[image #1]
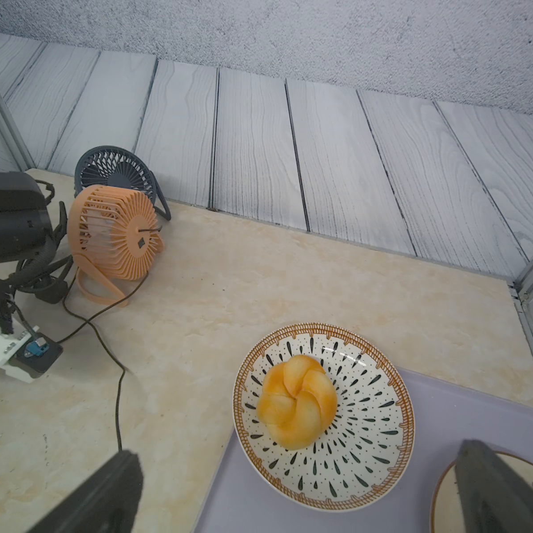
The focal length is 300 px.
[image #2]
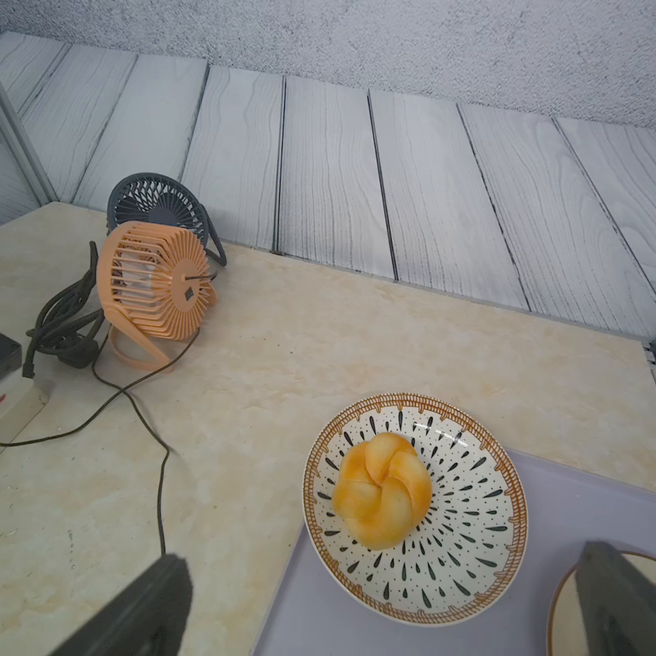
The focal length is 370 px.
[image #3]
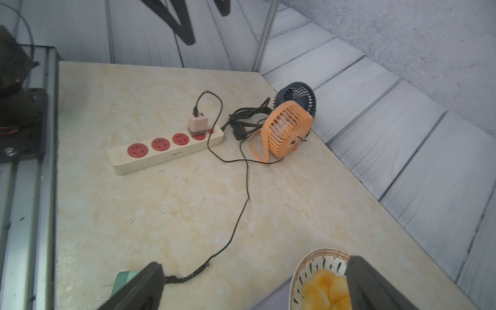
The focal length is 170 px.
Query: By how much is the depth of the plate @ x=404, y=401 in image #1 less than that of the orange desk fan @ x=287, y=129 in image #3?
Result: 2.4 inches.
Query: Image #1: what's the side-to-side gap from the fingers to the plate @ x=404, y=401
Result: 5.2 inches to the right.
